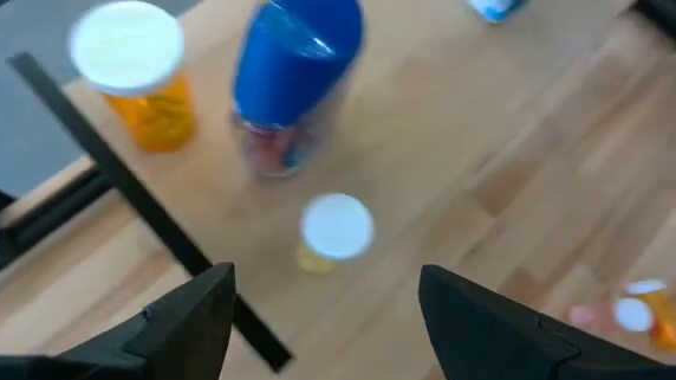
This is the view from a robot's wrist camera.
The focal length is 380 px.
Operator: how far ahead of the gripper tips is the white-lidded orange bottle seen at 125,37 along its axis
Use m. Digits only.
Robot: 0.080
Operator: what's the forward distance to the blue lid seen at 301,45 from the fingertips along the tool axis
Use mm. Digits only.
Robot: 57
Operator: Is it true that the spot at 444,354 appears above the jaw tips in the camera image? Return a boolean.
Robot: False
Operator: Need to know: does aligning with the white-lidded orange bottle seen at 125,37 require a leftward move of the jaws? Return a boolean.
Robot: True
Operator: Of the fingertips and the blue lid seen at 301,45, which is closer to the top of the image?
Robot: The blue lid seen at 301,45
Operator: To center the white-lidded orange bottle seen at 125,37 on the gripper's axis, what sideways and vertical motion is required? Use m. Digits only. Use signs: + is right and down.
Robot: [-0.084, -0.071]
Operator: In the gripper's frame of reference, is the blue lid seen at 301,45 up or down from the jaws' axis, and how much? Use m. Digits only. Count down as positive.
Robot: -0.066
